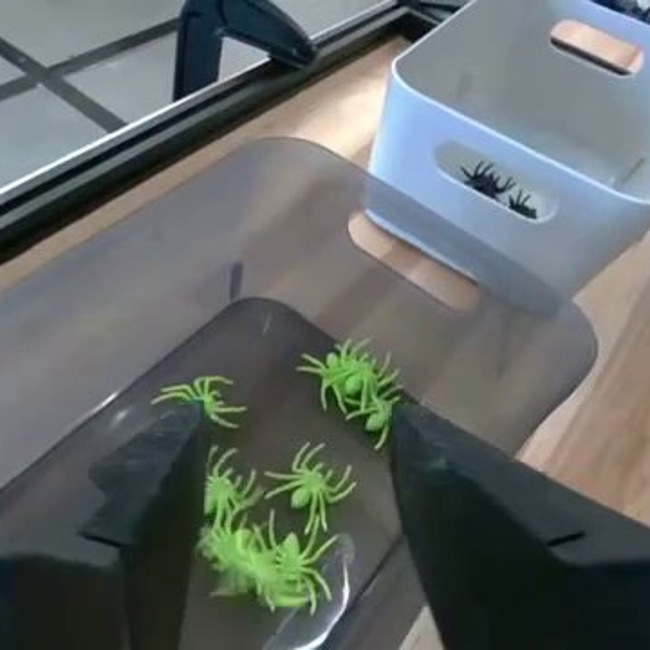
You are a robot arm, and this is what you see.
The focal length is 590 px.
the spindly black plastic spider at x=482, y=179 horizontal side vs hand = right
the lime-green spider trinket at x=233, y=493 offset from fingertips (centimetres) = left 1.7 / down 7.3 / forward 8.4
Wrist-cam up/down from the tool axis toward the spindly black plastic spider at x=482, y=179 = up
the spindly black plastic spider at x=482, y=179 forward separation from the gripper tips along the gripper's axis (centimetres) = 19.2
